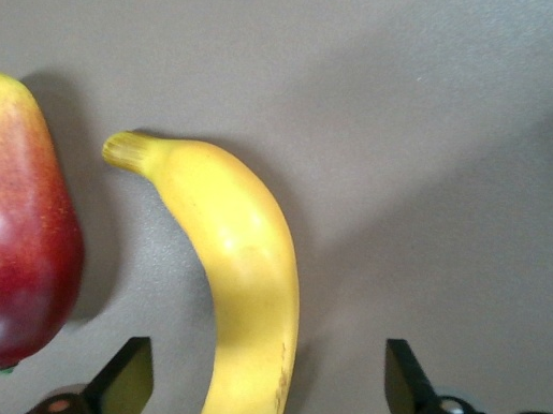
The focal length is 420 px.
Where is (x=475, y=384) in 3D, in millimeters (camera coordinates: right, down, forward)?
(95, 85, 193)

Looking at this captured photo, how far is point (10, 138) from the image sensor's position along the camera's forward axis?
0.540ft

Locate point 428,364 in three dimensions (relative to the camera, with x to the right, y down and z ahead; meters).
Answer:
(0.073, 0.075, 0.195)

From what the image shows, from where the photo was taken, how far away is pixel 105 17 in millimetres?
193

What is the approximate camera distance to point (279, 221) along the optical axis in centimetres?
17.1

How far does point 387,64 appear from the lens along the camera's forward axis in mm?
181

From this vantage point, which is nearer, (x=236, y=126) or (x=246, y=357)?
(x=246, y=357)

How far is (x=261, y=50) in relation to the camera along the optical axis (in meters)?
0.19

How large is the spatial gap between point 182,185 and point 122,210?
51mm

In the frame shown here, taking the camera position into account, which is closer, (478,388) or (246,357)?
(246,357)

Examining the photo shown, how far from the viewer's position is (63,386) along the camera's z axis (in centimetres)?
21.8

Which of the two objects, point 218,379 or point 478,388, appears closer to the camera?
point 218,379

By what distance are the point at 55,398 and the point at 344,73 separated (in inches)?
6.23

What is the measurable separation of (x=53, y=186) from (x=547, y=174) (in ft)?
0.70

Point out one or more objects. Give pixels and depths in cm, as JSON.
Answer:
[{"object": "red-and-yellow fruit", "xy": [2, 256], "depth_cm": 15.7}, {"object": "banana", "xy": [236, 265], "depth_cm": 16.3}]

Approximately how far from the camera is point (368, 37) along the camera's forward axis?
0.18m

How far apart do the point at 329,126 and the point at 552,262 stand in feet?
0.39

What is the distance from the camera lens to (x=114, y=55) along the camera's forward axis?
194 millimetres
